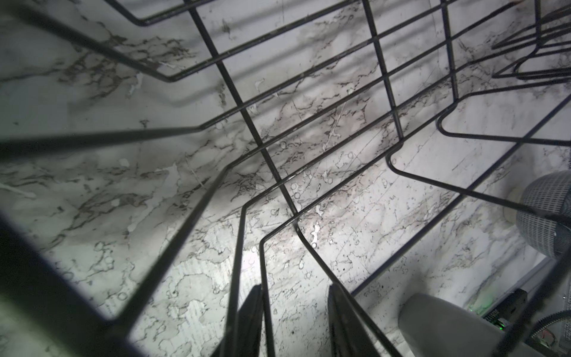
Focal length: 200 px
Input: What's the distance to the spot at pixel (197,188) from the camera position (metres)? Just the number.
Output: 0.138
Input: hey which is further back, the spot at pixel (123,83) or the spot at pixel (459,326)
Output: spot at pixel (459,326)
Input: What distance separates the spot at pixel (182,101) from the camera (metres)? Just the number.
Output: 0.127
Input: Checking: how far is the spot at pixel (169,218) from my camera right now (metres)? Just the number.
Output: 0.134
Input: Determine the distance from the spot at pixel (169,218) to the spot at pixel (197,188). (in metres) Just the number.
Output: 0.026
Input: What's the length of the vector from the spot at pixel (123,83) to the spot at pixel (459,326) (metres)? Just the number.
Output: 0.325
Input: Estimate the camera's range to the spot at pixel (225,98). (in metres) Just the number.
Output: 0.136
